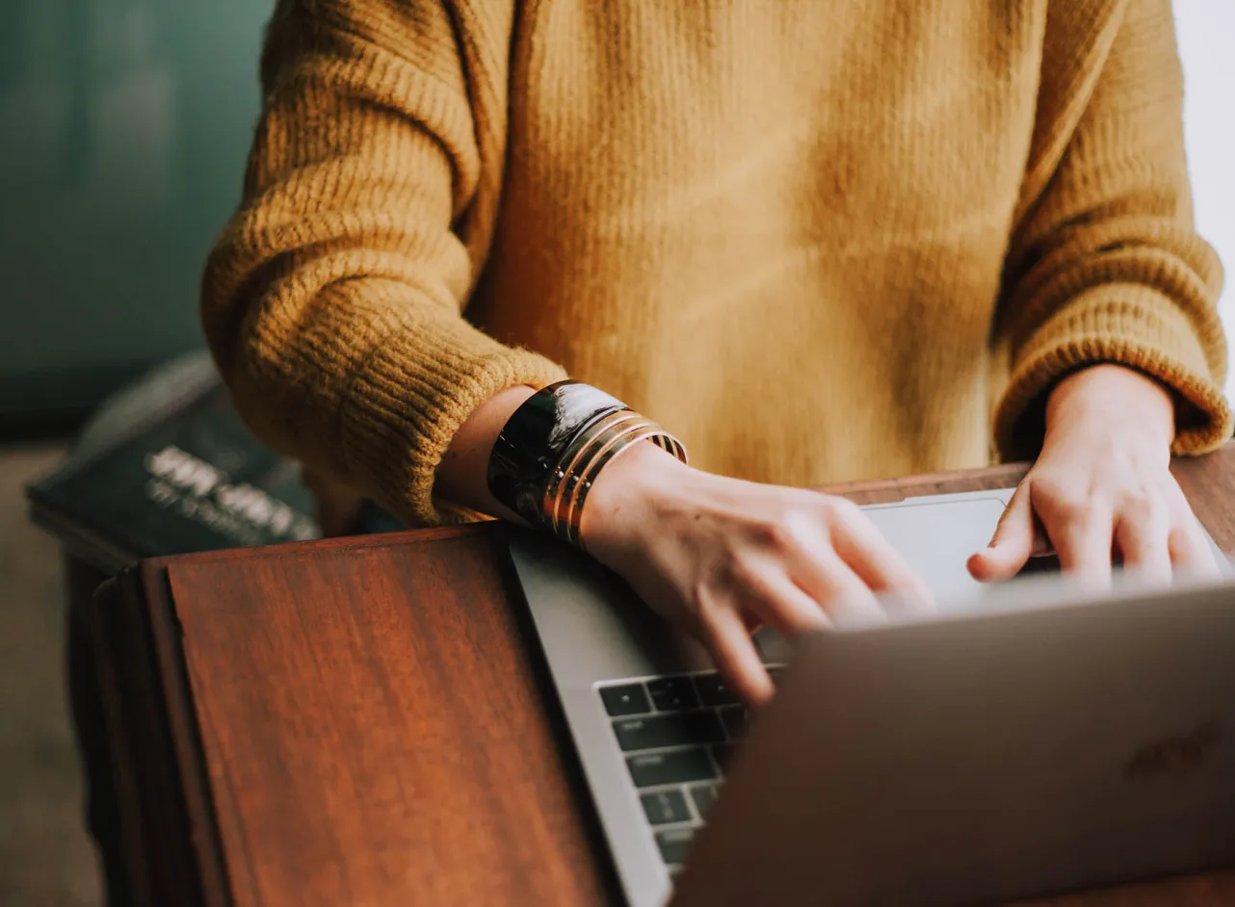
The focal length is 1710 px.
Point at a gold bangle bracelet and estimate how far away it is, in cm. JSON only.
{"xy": [603, 459], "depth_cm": 82.0}
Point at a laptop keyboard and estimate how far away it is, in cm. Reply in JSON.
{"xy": [674, 748], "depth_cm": 71.4}
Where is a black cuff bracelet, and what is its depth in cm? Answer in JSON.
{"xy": [542, 443], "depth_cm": 82.5}
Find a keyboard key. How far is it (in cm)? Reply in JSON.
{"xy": [669, 731], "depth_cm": 72.2}
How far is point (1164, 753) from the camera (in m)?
0.65
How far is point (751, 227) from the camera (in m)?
1.07
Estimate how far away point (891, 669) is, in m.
0.58
